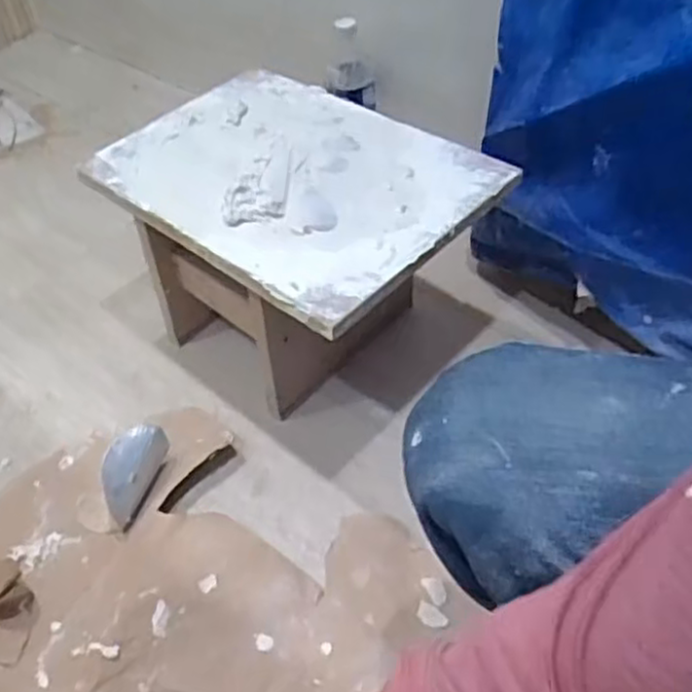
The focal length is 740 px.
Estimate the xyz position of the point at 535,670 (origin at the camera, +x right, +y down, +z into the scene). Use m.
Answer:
(0.078, 0.134, 0.318)

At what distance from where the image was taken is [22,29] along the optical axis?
1.703 metres

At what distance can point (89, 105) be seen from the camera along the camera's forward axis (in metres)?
1.514

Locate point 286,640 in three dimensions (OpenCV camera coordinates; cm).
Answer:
(-5.7, 27.6, 70.2)

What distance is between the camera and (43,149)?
137.8 cm

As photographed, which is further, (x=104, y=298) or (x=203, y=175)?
(x=104, y=298)

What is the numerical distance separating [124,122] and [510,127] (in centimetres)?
95.8

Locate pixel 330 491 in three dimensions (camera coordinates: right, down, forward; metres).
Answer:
(-0.018, 0.158, 0.816)

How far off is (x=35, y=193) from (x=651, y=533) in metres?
1.189

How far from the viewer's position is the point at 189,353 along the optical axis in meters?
0.962

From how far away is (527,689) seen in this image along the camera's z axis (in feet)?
1.043

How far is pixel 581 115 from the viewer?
70.9 centimetres

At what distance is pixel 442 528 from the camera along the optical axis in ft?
1.368

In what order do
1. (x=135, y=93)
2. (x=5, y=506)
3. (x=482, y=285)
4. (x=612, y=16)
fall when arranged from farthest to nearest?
(x=135, y=93) > (x=482, y=285) > (x=5, y=506) > (x=612, y=16)

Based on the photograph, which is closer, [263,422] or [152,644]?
[152,644]

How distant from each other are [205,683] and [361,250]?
0.420m

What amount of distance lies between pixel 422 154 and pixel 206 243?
25.0 cm

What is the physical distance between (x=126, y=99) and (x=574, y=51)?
3.510 feet

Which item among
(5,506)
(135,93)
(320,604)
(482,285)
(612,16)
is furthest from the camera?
(135,93)

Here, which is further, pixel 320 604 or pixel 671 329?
pixel 671 329

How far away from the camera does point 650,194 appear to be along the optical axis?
72.8cm

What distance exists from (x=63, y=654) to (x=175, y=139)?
0.550 m

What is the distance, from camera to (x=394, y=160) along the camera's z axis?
77.9 centimetres
